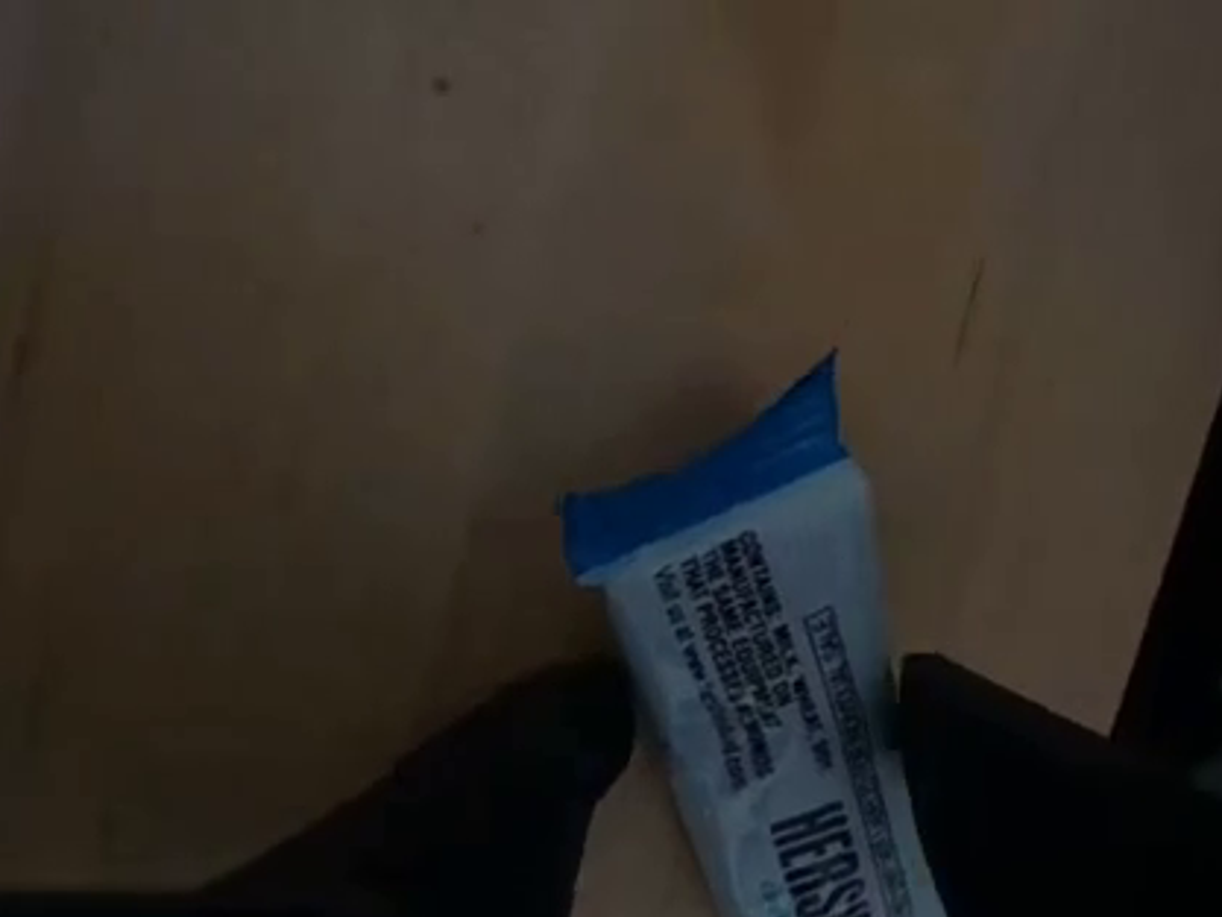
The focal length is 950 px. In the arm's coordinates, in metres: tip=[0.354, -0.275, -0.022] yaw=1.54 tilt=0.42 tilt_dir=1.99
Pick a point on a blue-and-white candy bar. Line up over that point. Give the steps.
Blue-and-white candy bar: at (763, 730)
Spot straight below the gripper: (747, 700)
Error right in the image ≈ -0.005 m
Error up in the image ≈ 0.003 m
Image right, in the arm's axes = (cos(yaw), sin(yaw)) = (cos(1.54), sin(1.54)) = (0.031, 1.000)
Image up, in the arm's axes = (-sin(yaw), cos(yaw)) = (-1.000, 0.031)
Move = error right × image right + error up × image up = -0.005 × (0.031, 1.000) + 0.003 × (-1.000, 0.031) = (-0.003, -0.005) m
New position = tip + move = (0.354, -0.275) + (-0.003, -0.005) = (0.351, -0.280) m
Length of the move = √((-0.003)² + (-0.005)²) = 0.006 m
Lined up before the move (within 0.02 m)? 0.006 < 0.02, so yes
